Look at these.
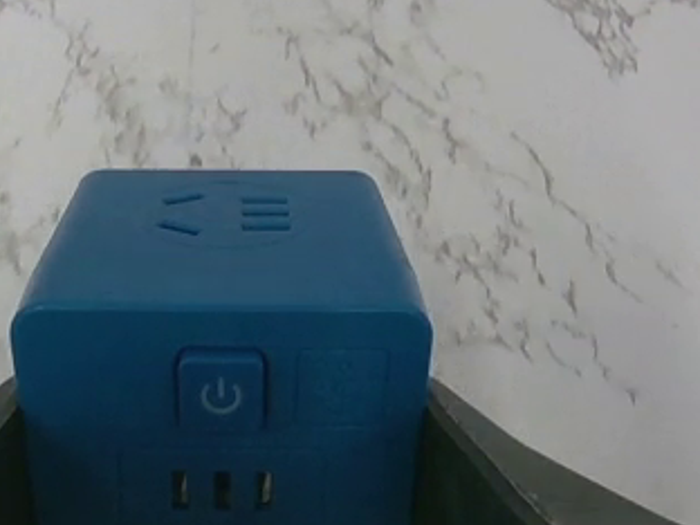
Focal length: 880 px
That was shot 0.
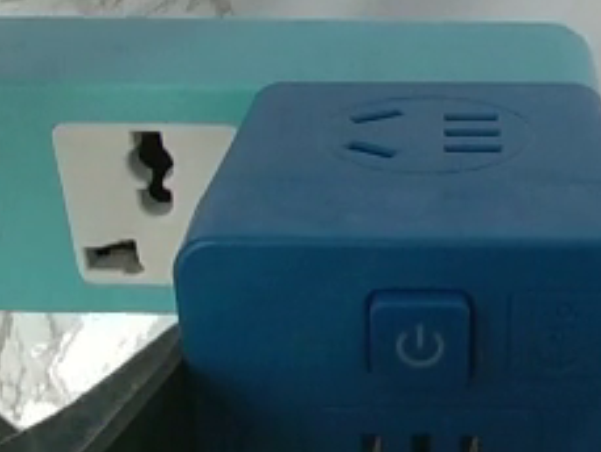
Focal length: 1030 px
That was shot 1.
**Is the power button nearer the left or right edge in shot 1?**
right

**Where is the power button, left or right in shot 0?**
left

